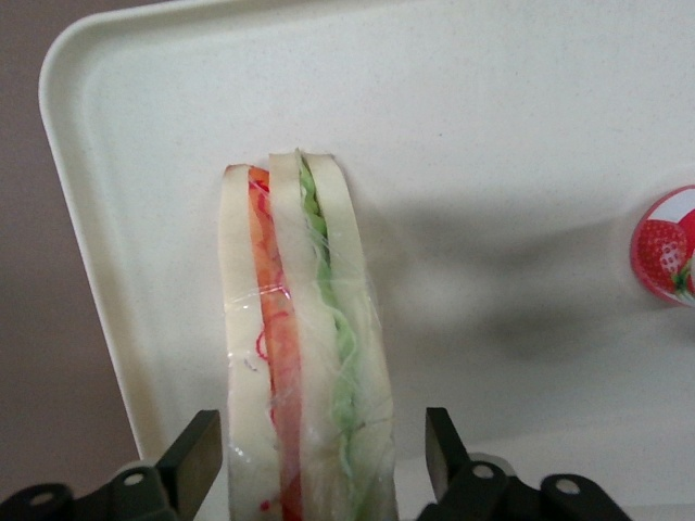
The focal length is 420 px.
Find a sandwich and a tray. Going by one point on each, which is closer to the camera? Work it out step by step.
Sandwich: at (304, 347), depth ≈ 12.2 cm
Tray: at (489, 130), depth ≈ 17.0 cm
Comparison: 12.2 < 17.0
Closer to the camera: sandwich
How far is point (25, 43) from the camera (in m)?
0.173
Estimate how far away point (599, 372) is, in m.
0.193
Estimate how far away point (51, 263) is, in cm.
19.5
